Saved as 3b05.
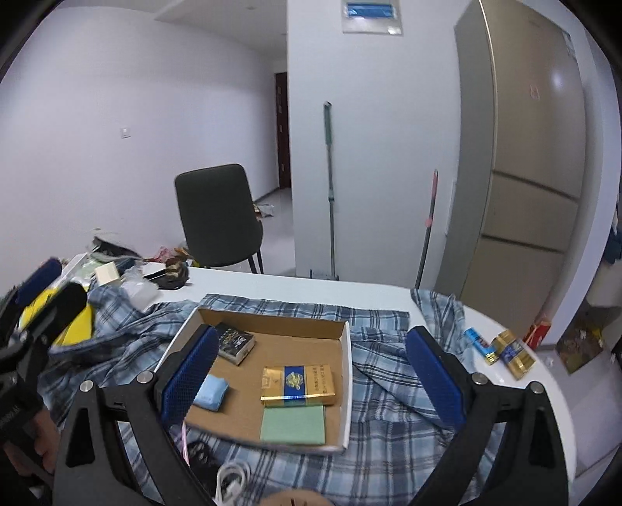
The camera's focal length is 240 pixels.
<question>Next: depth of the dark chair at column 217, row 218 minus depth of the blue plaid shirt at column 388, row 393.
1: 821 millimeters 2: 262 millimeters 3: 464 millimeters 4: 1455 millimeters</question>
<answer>1</answer>
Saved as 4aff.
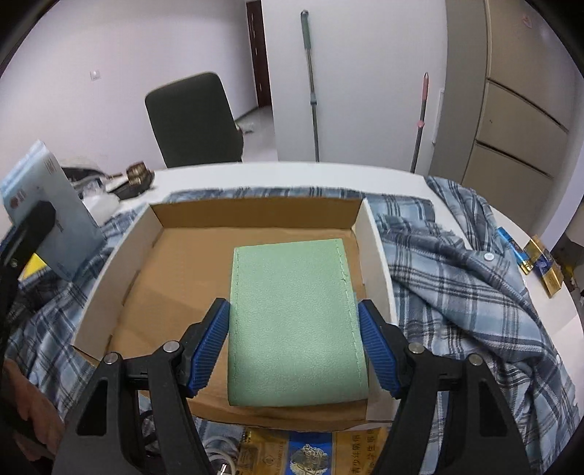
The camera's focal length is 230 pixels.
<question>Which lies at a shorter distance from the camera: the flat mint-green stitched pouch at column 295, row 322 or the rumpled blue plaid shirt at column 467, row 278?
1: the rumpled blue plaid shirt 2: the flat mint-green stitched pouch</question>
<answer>2</answer>
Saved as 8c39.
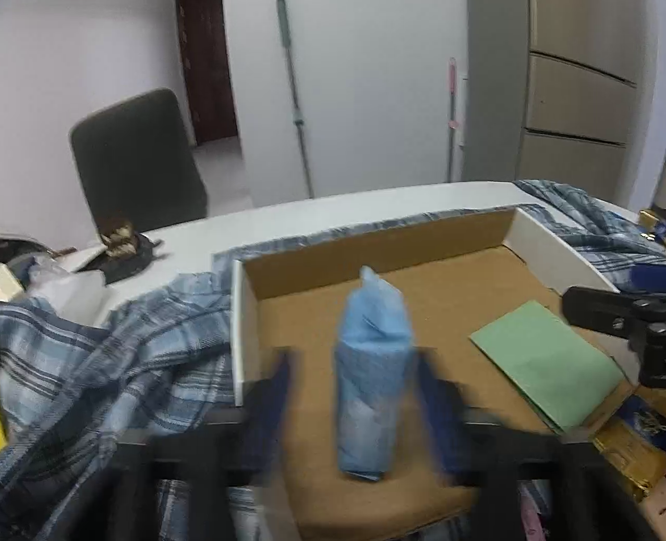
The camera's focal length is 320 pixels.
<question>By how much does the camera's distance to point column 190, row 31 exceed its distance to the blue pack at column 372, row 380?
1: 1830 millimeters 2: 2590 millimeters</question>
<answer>2</answer>
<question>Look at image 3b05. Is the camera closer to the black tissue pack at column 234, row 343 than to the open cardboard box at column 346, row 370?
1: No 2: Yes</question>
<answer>1</answer>
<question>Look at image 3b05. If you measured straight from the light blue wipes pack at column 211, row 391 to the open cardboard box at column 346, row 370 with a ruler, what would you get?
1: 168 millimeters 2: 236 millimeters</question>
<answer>1</answer>
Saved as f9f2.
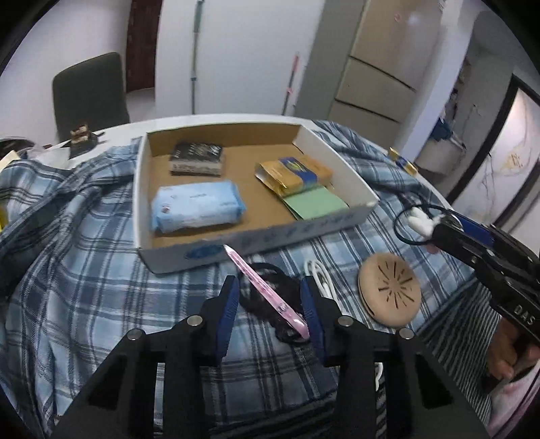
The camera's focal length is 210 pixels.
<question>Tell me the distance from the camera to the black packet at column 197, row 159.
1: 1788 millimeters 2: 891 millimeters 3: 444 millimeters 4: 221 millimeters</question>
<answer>4</answer>
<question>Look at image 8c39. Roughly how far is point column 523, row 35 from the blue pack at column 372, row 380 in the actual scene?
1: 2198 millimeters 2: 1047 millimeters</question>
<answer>2</answer>
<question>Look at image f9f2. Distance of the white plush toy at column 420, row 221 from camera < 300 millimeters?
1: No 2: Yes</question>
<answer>2</answer>
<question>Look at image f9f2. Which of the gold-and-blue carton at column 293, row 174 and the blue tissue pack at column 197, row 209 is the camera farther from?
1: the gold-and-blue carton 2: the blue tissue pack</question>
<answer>1</answer>
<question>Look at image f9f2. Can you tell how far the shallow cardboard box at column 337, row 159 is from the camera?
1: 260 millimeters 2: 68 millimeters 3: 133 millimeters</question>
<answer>1</answer>
